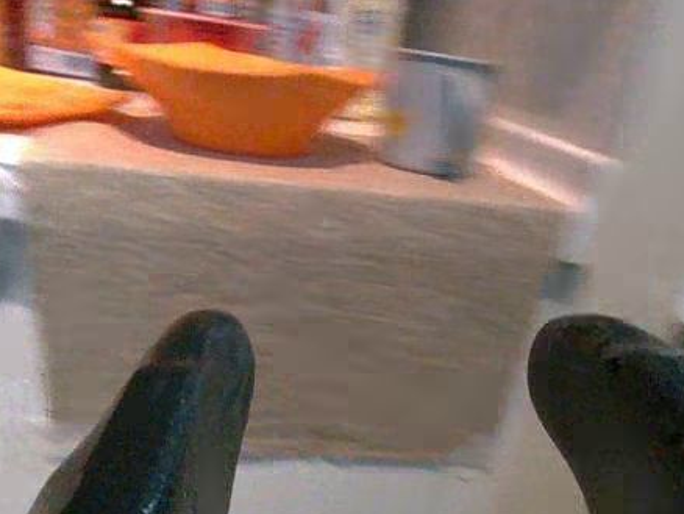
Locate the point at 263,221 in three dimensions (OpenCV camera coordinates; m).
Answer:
(-0.046, -0.020, 0.370)

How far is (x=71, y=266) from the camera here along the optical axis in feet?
1.201

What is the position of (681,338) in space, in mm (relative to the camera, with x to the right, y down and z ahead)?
(252, 60, 465)

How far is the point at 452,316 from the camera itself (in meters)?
0.417

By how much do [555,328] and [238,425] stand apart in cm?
4.9

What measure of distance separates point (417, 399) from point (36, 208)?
26.9cm

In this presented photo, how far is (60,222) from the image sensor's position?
35.4 cm

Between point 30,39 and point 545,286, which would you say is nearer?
point 545,286

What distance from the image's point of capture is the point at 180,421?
0.066 m

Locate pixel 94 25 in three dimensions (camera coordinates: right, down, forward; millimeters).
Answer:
(-257, -240, 676)

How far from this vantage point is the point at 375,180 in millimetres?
403

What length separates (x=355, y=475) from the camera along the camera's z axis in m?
0.468

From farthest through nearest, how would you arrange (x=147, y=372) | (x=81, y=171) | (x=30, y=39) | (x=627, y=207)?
1. (x=30, y=39)
2. (x=627, y=207)
3. (x=81, y=171)
4. (x=147, y=372)

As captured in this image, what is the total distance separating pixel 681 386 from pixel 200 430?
54 mm

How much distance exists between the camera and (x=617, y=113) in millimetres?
400

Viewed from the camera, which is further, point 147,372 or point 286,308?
point 286,308

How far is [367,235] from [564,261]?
137mm

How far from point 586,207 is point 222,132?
23.7cm

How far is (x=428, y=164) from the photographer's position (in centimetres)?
44.2

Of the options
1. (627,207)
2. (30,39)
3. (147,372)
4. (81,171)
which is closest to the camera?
(147,372)

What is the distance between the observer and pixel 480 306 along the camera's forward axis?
16.47 inches

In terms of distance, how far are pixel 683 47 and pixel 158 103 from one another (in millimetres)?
320

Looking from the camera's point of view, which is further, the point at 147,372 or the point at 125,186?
the point at 125,186
